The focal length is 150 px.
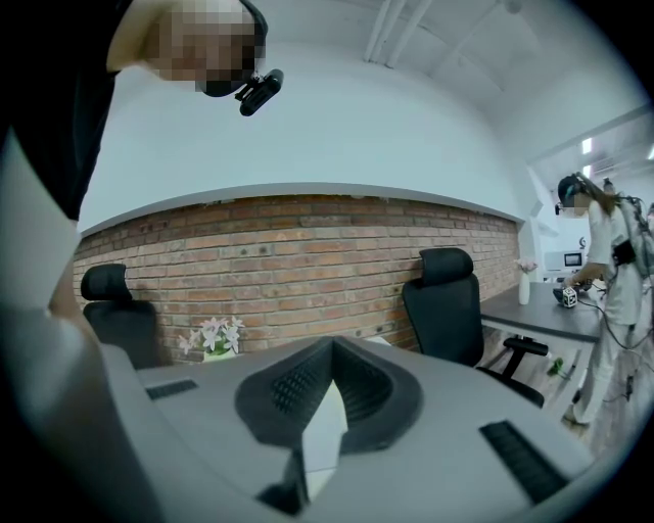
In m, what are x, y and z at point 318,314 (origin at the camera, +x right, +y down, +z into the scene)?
(-0.059, 0.243, 0.661)

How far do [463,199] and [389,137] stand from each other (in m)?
0.570

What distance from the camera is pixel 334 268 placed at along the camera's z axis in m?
0.692

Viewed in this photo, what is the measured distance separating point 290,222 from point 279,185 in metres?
0.172

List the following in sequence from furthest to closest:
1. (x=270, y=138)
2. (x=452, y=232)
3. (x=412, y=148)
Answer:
1. (x=452, y=232)
2. (x=412, y=148)
3. (x=270, y=138)

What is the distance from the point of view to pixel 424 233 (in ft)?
2.670

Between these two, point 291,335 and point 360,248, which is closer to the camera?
point 291,335

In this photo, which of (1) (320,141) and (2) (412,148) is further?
(2) (412,148)

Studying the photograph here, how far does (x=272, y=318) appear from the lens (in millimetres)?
619

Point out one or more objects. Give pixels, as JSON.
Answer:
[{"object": "person", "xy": [607, 266]}]

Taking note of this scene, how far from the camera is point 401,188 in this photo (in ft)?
2.080

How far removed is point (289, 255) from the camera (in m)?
0.657

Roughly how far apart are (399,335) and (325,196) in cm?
80.4

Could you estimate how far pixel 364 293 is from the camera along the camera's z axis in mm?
711

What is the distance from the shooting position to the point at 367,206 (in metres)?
0.749

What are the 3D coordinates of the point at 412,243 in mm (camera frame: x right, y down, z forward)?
(444, -87, 789)

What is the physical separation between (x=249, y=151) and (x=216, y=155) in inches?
5.95

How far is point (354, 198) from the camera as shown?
29.02 inches
